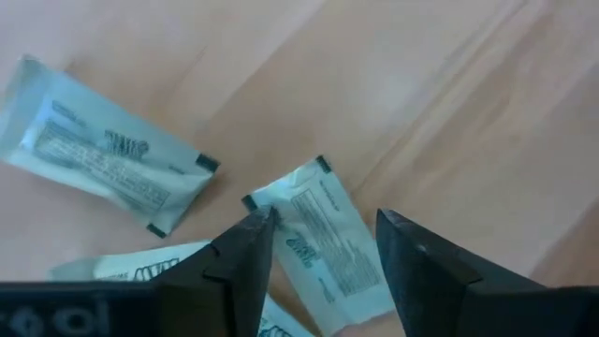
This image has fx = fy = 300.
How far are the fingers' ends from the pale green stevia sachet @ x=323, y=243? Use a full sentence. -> The pale green stevia sachet @ x=323, y=243 sits 0.8 cm from the gripper's fingertips.
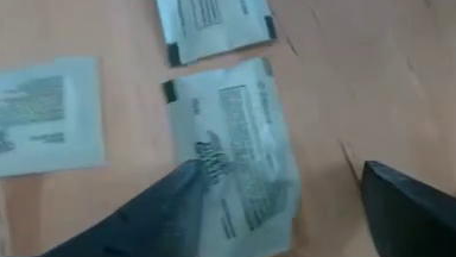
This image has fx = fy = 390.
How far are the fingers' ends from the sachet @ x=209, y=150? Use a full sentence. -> The sachet @ x=209, y=150 sits 2.4 cm from the gripper's fingertips.
